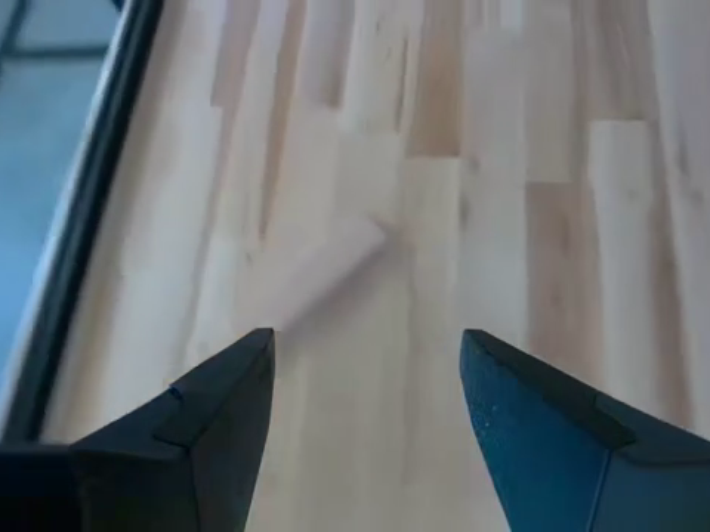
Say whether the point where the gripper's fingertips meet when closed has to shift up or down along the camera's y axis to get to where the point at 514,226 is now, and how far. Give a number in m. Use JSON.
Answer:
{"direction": "up", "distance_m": 0.046}

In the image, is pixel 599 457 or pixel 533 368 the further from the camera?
pixel 533 368

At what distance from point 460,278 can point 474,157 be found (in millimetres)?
92

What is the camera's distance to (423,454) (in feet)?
0.94

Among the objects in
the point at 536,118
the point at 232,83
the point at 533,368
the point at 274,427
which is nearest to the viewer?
the point at 533,368

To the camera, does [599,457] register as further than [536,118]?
No

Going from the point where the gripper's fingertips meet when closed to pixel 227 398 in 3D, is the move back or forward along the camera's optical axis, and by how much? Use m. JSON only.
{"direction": "back", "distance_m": 0.040}

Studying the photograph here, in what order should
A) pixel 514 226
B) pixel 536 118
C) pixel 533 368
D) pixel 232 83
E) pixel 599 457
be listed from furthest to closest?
pixel 232 83 → pixel 536 118 → pixel 514 226 → pixel 533 368 → pixel 599 457

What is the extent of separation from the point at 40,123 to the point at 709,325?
199.9cm

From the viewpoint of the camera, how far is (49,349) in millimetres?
334

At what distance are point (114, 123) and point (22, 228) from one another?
143.6cm

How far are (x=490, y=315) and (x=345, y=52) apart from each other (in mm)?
243

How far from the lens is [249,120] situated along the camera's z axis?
0.39 metres

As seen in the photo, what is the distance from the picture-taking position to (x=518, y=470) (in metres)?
0.08

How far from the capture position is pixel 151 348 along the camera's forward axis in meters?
0.33

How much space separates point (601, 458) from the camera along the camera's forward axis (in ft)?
0.21

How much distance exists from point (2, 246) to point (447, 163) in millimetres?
1687

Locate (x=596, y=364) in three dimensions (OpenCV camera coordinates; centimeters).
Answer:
(14.4, 5.9, 29.1)

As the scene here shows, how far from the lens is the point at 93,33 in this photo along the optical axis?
1.70 m

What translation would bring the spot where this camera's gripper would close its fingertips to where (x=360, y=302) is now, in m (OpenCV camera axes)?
(-0.002, 0.004, 0.213)

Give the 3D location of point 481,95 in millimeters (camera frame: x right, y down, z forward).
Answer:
(94, -127, 363)

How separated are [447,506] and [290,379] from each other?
0.12m

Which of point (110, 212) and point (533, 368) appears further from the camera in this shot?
point (110, 212)

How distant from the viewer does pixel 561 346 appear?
29.6 cm

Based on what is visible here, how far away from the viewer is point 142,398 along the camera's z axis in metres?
0.32

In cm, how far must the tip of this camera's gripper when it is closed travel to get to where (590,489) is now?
5.3

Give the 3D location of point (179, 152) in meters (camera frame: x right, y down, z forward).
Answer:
(-0.144, -0.092, 0.385)
